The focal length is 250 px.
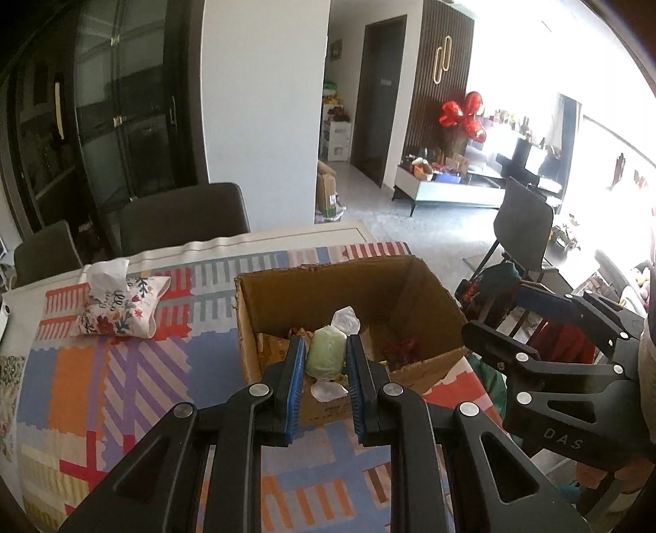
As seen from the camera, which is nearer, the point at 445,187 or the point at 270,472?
the point at 270,472

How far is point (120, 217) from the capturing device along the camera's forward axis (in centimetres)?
49.9

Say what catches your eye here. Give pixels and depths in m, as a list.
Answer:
- floral tissue pouch (120, 312): 0.322 m
- green wrapped candy (326, 352): 0.119 m

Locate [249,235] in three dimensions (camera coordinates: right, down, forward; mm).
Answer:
(-182, -104, 592)

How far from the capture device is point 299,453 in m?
0.263

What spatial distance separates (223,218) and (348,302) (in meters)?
0.429

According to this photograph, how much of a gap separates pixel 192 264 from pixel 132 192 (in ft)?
3.810

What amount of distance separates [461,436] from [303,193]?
1.472 m

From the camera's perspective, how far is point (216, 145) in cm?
104.4

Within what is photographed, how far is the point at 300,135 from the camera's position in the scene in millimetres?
1163

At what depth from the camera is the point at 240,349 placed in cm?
20.5

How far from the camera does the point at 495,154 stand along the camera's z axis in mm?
2466

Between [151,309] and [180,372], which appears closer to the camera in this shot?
[180,372]

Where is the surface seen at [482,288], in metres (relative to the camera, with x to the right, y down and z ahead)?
(0.388, 0.024, 0.533)

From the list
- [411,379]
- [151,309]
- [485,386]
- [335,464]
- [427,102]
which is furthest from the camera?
[427,102]

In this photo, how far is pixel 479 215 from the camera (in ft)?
8.293

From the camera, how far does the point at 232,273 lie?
0.485 meters

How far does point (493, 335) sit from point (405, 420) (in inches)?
3.43
